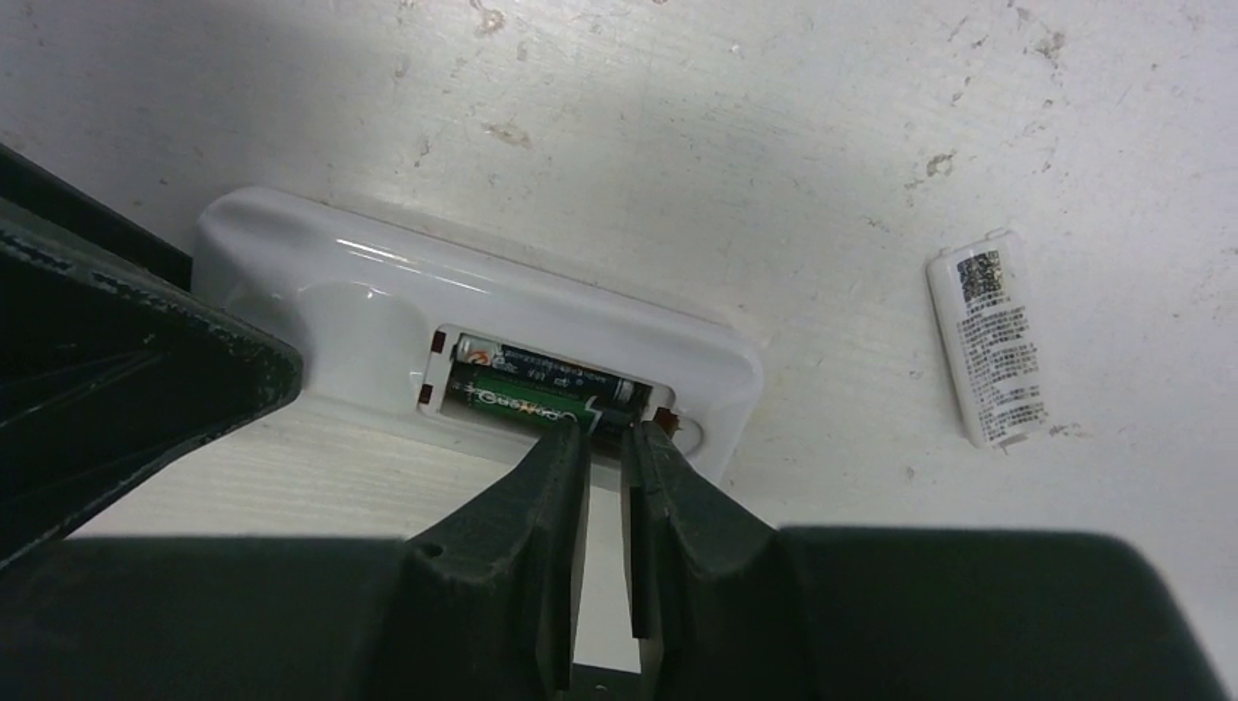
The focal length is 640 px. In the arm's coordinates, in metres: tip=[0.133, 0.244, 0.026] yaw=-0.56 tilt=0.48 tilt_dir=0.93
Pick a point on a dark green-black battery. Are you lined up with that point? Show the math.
Dark green-black battery: pixel (479, 387)
Where the gripper would land: (601, 420)
Offset right in the picture ~ -0.027 m
Offset up in the picture ~ 0.010 m
Picture right, in the arm's axes = (cos(yaw), sin(yaw)) = (cos(-0.56), sin(-0.56)) = (0.847, -0.531)
Picture up, in the arm's axes = (-sin(yaw), cos(yaw)) = (0.531, 0.847)
Move = offset right * picture right + offset up * picture up = -0.027 * (0.847, -0.531) + 0.010 * (0.531, 0.847) = (-0.018, 0.023) m
Target = tip + move = (0.133, 0.244) + (-0.018, 0.023) = (0.115, 0.267) m
Length of the move = sqrt((-0.018)**2 + 0.023**2) = 0.029 m
Lined up (within 0.02 m)? 0.029 >= 0.02, so no
